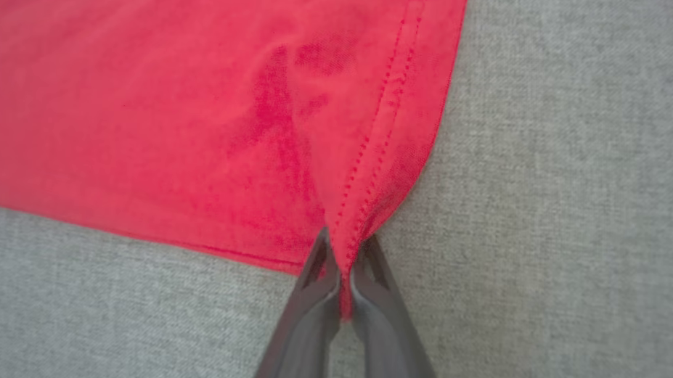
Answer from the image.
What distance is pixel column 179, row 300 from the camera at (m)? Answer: 0.105 metres
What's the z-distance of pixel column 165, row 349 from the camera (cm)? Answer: 10.3 centimetres
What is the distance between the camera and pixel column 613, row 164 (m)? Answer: 0.086 metres
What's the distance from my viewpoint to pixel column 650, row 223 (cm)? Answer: 8.2 centimetres
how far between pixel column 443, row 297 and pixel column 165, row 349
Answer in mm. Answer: 79 millimetres
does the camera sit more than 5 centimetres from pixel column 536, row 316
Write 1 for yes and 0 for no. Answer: 1
